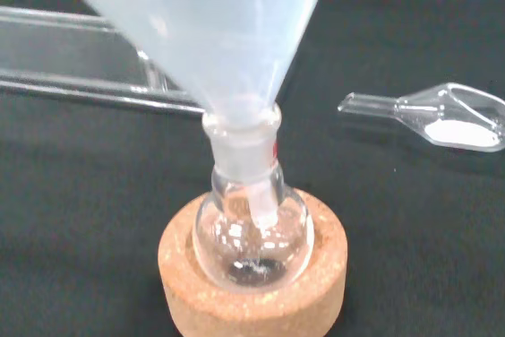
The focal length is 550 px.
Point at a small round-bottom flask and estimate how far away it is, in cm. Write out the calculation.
Pixel: (253, 232)
Edges: (201, 206), (298, 194)
Span in the image = √((298 − 201)² + (206 − 194)²) = 98 px
True span ≈ 3.8 cm
Distance from the camera = focal length × true span / span in the image = 550 × 3.8 / 98 = 21.3 cm
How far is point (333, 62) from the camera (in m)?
0.40
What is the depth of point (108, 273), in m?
0.25
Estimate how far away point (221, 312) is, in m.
0.20
